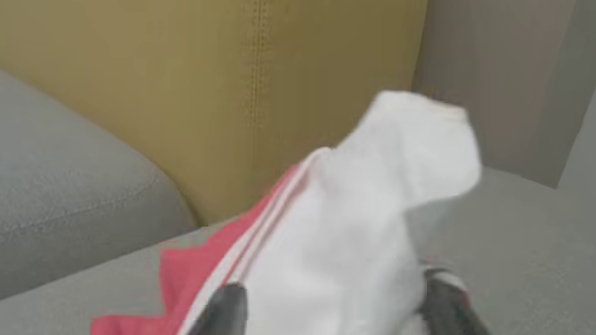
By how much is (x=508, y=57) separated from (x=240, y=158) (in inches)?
13.71

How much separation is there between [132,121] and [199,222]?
6.53 inches

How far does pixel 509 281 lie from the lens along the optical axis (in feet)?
1.040

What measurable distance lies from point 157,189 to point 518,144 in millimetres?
445

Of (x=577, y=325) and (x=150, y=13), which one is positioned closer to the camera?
(x=577, y=325)

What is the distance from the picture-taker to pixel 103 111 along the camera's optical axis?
71.7 cm

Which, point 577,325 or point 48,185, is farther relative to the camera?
point 48,185

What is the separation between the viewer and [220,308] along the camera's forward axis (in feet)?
0.298

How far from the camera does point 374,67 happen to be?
0.603 m

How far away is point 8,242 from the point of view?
417 mm

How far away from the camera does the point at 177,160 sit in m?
0.606

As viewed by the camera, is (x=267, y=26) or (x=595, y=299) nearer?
(x=595, y=299)

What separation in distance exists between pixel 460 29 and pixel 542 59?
0.372 feet

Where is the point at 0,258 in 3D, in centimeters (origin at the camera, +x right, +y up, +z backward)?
(-25.1, -7.7, -40.9)

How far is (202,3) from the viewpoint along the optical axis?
20.14 inches

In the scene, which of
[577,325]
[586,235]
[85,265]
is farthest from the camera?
[85,265]

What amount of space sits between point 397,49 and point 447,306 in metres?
0.576

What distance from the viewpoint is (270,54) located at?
0.504m

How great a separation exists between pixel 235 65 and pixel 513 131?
1.162 ft

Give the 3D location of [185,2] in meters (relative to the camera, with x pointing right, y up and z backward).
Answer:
(-0.113, 0.164, -0.528)

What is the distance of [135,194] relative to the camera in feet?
1.682

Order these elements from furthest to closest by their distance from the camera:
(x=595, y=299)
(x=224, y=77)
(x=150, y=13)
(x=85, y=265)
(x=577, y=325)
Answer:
1. (x=150, y=13)
2. (x=224, y=77)
3. (x=85, y=265)
4. (x=595, y=299)
5. (x=577, y=325)

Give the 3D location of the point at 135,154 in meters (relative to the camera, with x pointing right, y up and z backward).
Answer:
(-0.190, 0.013, -0.587)
